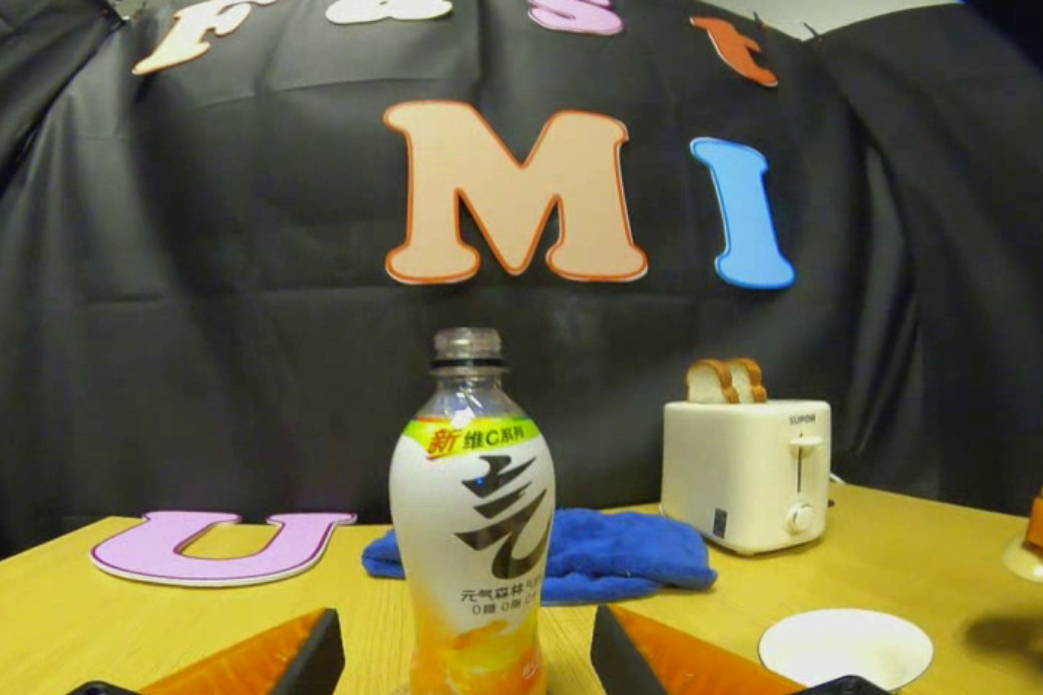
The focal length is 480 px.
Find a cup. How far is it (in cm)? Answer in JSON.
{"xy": [844, 646], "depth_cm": 14.4}
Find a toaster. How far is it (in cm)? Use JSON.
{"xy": [746, 472], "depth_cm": 42.3}
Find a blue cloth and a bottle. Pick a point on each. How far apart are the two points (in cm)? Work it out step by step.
Blue cloth: at (609, 554), depth ≈ 40.1 cm
Bottle: at (472, 537), depth ≈ 15.0 cm
Gap in the image plane ≈ 15.8 cm
Depth gap = 40.1 - 15.0 = 25.1 cm
Straight-line distance = √(gap in the image plane² + depth gap²) = √(15.8² + 25.1²) = 29.7 cm
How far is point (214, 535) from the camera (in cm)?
55.5
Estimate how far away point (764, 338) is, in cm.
67.9
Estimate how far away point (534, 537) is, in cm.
16.0
